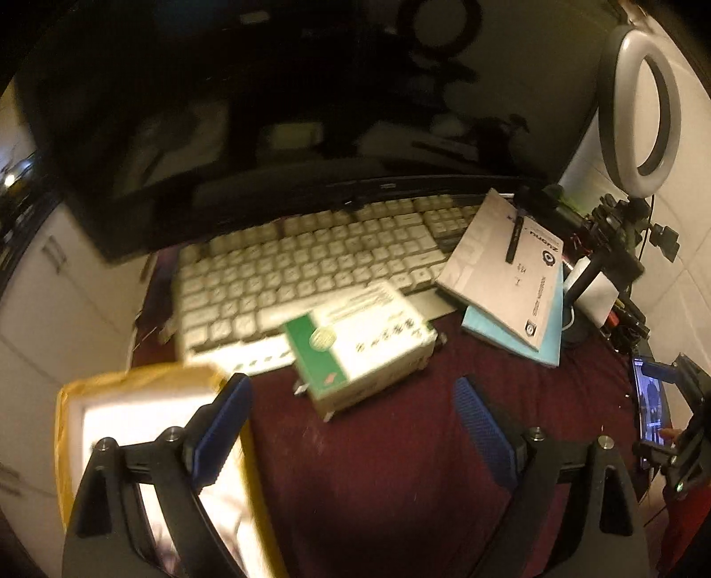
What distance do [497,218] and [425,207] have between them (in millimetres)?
97

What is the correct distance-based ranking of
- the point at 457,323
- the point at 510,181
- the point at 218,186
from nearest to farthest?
the point at 218,186 → the point at 457,323 → the point at 510,181

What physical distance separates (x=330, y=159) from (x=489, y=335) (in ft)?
0.765

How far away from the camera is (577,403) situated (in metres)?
0.211

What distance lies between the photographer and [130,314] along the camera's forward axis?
10.44 inches

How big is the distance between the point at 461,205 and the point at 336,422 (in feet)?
1.002

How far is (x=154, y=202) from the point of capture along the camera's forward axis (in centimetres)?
20.1

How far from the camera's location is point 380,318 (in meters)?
0.209

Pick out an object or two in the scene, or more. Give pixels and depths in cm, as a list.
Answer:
- green-and-white box (362, 347): 18.9 cm

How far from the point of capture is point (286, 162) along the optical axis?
0.229 meters

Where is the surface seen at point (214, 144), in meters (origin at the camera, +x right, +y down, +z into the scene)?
(-0.122, -0.134, 0.185)

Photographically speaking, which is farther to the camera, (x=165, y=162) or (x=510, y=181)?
(x=510, y=181)

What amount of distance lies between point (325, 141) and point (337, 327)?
0.560 ft

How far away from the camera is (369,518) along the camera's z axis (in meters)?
0.160

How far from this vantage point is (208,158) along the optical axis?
0.193 meters

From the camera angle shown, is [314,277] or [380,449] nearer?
[380,449]

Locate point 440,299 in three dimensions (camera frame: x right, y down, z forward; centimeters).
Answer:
(9.1, 0.0, 28.4)

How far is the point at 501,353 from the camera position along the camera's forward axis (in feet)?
0.814
